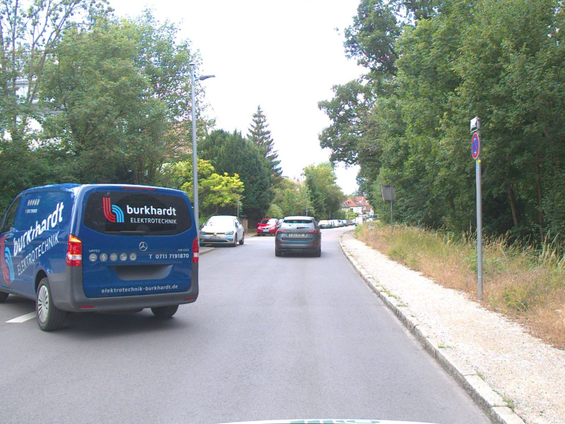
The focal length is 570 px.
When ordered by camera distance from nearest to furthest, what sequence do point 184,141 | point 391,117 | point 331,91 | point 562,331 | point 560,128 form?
1. point 562,331
2. point 560,128
3. point 391,117
4. point 184,141
5. point 331,91

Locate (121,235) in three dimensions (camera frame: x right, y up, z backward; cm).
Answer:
(-196, -27, -702)

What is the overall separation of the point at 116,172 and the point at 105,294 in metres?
19.5

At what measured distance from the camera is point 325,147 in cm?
7195

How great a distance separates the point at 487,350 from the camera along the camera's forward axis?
6.00m

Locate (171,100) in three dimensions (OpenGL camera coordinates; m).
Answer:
(-4.89, 4.68, -25.42)

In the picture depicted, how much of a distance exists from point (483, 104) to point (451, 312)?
7310 millimetres

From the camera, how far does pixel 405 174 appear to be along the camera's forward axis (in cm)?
2535

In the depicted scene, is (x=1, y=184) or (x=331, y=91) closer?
(x=1, y=184)

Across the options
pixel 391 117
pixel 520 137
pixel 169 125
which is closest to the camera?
pixel 520 137

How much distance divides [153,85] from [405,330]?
20.4 m

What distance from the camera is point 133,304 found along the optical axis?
7.06 meters

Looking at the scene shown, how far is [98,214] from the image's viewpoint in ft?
22.8

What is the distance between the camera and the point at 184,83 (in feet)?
83.8

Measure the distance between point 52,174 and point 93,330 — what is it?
13.6 m

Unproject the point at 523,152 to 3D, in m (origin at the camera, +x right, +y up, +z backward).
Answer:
(6.63, 1.55, -15.40)

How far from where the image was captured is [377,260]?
59.3ft

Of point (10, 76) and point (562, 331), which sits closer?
point (562, 331)

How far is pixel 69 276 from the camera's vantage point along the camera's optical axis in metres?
6.99

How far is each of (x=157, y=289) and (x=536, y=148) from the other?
10342mm

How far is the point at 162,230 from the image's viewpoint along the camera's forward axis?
7.60 m

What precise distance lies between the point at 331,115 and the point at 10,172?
177 feet

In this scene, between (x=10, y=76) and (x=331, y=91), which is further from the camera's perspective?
(x=331, y=91)
